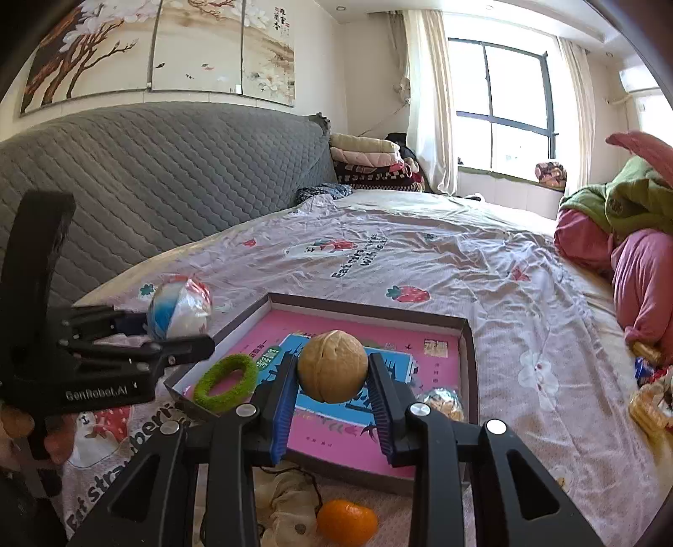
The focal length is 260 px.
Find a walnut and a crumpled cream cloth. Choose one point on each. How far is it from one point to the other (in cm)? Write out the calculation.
Walnut: pixel (332, 366), depth ≈ 10.1 cm
Crumpled cream cloth: pixel (286, 505), depth ≈ 12.8 cm
Difference across the image ≈ 11.6 cm
Depth difference = 12.8 − 10.1 = 2.7 cm
Total distance = √(difference across the image² + depth difference²) = √(11.6² + 2.7²) = 11.9 cm
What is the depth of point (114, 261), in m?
0.542
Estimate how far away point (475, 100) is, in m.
2.202
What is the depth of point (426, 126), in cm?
203.0
